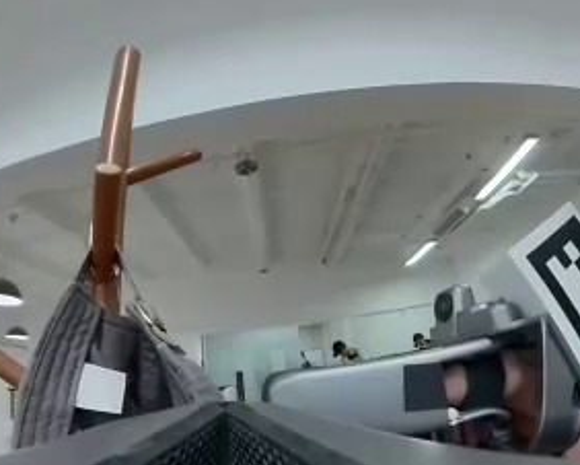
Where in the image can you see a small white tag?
x=103, y=389

